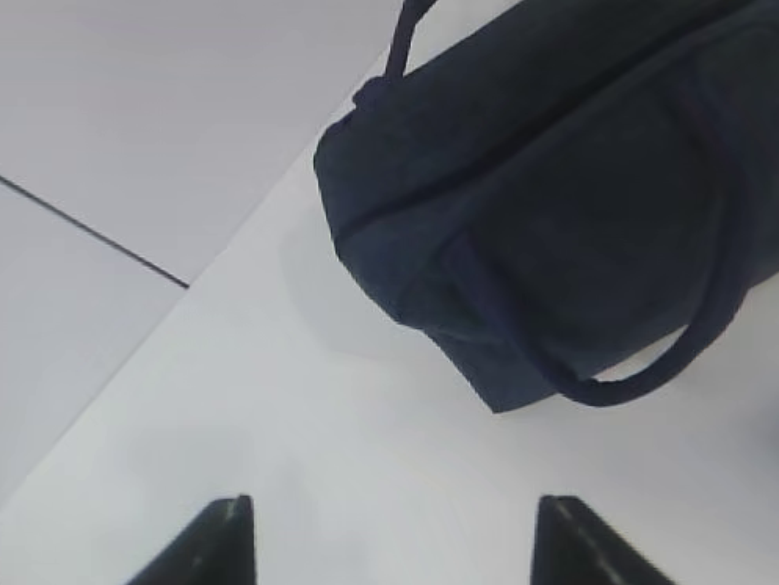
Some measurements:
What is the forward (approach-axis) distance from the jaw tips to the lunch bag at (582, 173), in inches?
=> 9.1 in
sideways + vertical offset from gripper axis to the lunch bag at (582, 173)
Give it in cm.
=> right by 8.2 cm, up by 2.5 cm
